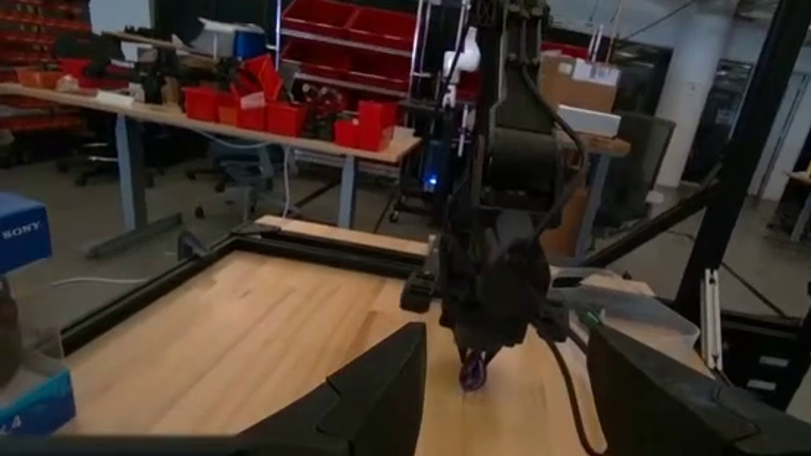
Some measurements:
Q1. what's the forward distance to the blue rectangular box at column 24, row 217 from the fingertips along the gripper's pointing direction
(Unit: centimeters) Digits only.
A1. 21

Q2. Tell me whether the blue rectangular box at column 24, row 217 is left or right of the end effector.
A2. left

